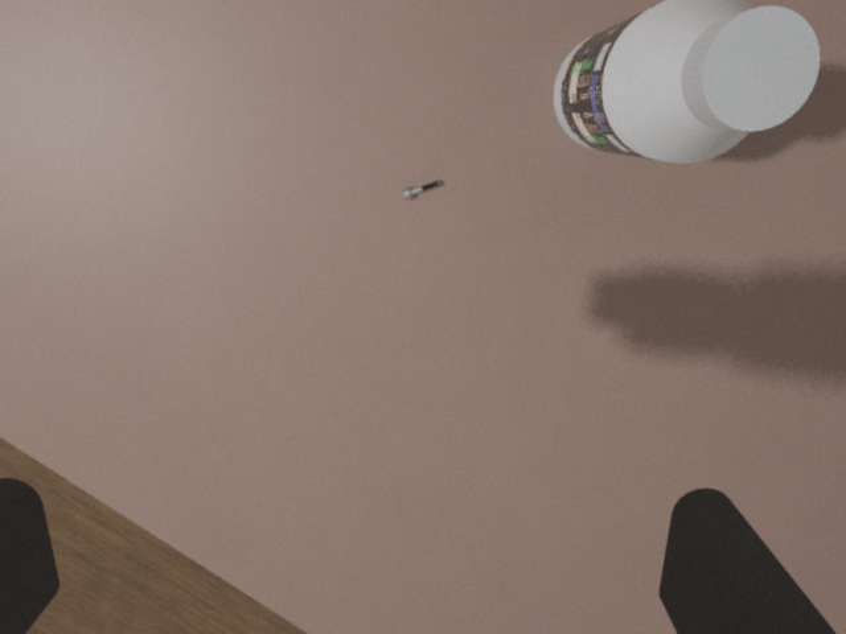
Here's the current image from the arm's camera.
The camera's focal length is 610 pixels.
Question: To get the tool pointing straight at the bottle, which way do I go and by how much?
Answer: 0.081 meters to the right and 0.074 meters up, roughly.

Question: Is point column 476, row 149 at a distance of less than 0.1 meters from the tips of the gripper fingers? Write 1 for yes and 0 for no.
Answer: 0

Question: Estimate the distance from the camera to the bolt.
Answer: I'd estimate 0.286 meters.

